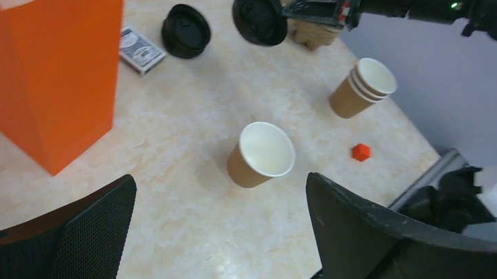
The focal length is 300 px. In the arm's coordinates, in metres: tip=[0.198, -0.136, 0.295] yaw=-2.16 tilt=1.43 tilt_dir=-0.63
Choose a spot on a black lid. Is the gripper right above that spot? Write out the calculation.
Black lid: at (261, 22)
Spot straight below the gripper: (149, 267)
Gap right in the picture ~ 0.088 m
Gap up in the picture ~ 0.287 m
Picture right, in the arm's axes = (cos(yaw), sin(yaw)) = (cos(-2.16), sin(-2.16)) = (-0.556, -0.831)
Picture up, in the arm's axes = (-sin(yaw), cos(yaw)) = (0.831, -0.556)
Move = gap right * picture right + gap up * picture up = 0.088 * (-0.556, -0.831) + 0.287 * (0.831, -0.556) = (0.190, -0.233) m
Target = tip + move = (0.198, -0.136) + (0.190, -0.233) = (0.388, -0.369) m
Distance to move = sqrt(0.190**2 + (-0.233)**2) = 0.301 m
Lined up (within 0.02 m)? 0.301 >= 0.02, so no
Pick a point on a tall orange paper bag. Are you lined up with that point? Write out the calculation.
Tall orange paper bag: at (23, 58)
Spot straight below the gripper: (149, 267)
Gap right in the picture ~ -0.134 m
Gap up in the picture ~ 0.102 m
Picture right, in the arm's axes = (cos(yaw), sin(yaw)) = (cos(-2.16), sin(-2.16)) = (-0.556, -0.831)
Picture up, in the arm's axes = (-sin(yaw), cos(yaw)) = (0.831, -0.556)
Move = gap right * picture right + gap up * picture up = -0.134 * (-0.556, -0.831) + 0.102 * (0.831, -0.556) = (0.159, 0.055) m
Target = tip + move = (0.198, -0.136) + (0.159, 0.055) = (0.357, -0.081) m
Distance to move = sqrt(0.159**2 + 0.055**2) = 0.168 m
Lined up (within 0.02 m)? 0.168 >= 0.02, so no
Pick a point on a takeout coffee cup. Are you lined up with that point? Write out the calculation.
Takeout coffee cup: at (263, 155)
Spot straight below the gripper: (149, 267)
Gap right in the picture ~ 0.152 m
Gap up in the picture ~ 0.170 m
Picture right, in the arm's axes = (cos(yaw), sin(yaw)) = (cos(-2.16), sin(-2.16)) = (-0.556, -0.831)
Picture up, in the arm's axes = (-sin(yaw), cos(yaw)) = (0.831, -0.556)
Move = gap right * picture right + gap up * picture up = 0.152 * (-0.556, -0.831) + 0.170 * (0.831, -0.556) = (0.057, -0.221) m
Target = tip + move = (0.198, -0.136) + (0.057, -0.221) = (0.255, -0.357) m
Distance to move = sqrt(0.057**2 + (-0.221)**2) = 0.228 m
Lined up (within 0.02 m)? 0.228 >= 0.02, so no
